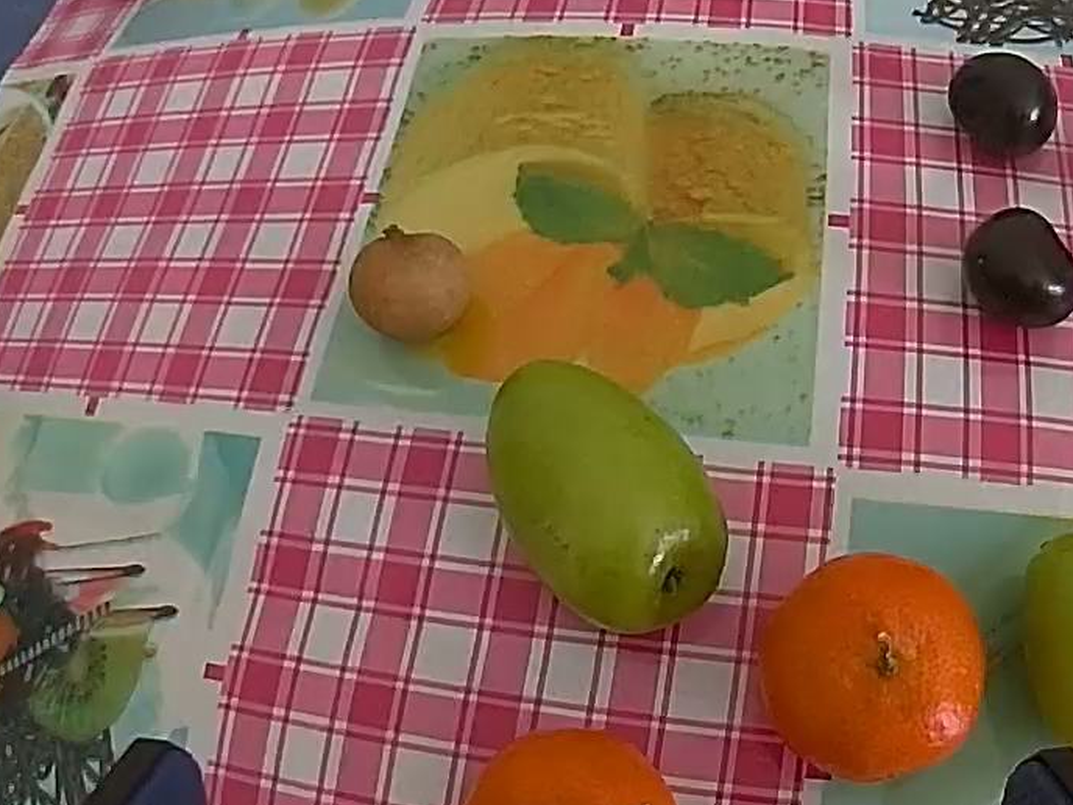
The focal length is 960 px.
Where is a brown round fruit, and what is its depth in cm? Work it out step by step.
Location: (409, 287)
Opposite edges: (348, 277), (470, 295)
Size in pixels = sqrt((470 - 348)**2 + (295 - 277)**2) = 123 px
Actual size ~ 2.7 cm
Distance from the camera = focal length * actual size / size in pixels = 960 * 2.7 / 123 = 21.1 cm
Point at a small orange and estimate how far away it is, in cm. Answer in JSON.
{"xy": [877, 652], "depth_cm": 14.7}
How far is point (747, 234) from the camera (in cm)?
21.6
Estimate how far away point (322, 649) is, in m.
0.193
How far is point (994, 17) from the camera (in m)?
0.232
